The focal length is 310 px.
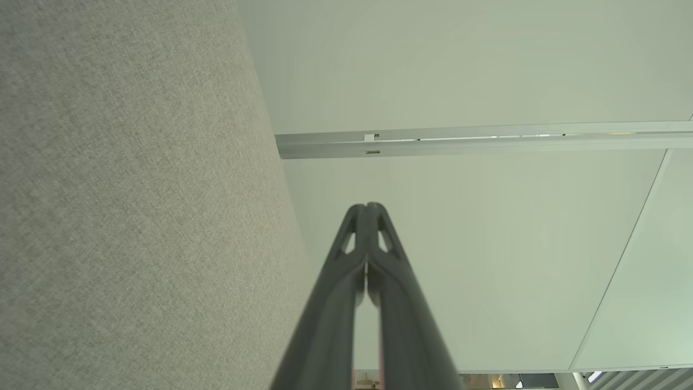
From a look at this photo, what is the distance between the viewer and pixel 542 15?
0.539 m

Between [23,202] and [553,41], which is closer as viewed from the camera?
[23,202]

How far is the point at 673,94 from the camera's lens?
1.856ft

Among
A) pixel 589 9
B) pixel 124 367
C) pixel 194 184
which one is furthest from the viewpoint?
pixel 589 9

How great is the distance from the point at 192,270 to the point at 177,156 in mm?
81

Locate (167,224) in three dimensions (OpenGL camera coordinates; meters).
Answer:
(-0.113, -0.019, -0.198)

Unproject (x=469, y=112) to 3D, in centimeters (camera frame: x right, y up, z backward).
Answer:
(26.7, 17.8, -66.2)

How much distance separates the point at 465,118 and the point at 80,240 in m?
0.679

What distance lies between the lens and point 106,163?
157 mm

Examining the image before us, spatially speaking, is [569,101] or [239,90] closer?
[239,90]

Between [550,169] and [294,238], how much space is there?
611mm

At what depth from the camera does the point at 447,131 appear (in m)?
0.686

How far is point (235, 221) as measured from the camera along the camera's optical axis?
0.933ft

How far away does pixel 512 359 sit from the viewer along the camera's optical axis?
1097mm

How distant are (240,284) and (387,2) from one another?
554mm

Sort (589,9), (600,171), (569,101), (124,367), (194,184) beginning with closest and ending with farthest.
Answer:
(124,367)
(194,184)
(589,9)
(569,101)
(600,171)

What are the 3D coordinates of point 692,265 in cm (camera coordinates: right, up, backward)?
(98.3, -20.2, -80.3)

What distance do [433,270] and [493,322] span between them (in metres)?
0.310

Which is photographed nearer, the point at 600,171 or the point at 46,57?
the point at 46,57

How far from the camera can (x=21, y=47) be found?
0.119 metres

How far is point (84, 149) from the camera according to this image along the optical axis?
0.146 meters

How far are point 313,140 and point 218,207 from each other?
526 mm

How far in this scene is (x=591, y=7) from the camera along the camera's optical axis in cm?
52.5
